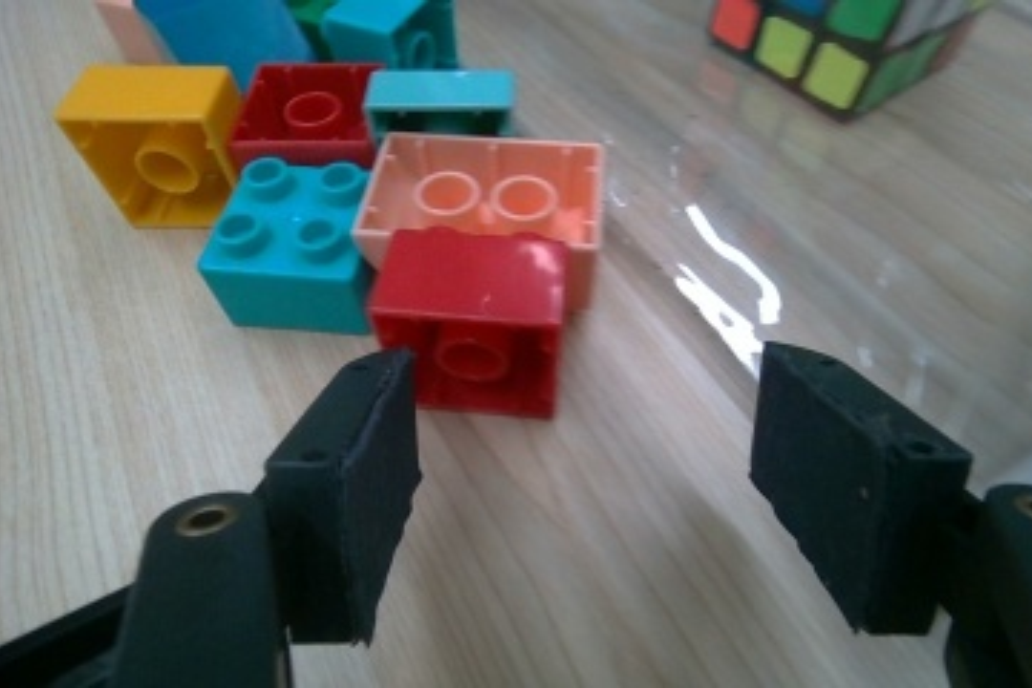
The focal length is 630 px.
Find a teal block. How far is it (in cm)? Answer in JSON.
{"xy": [288, 245], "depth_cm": 12.5}
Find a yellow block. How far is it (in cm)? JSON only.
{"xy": [156, 139], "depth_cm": 13.7}
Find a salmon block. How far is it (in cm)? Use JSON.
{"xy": [494, 202], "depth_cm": 12.7}
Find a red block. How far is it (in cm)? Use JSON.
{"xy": [474, 325], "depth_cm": 10.8}
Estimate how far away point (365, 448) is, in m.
0.070
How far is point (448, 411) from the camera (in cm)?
12.5
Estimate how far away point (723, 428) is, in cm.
12.4
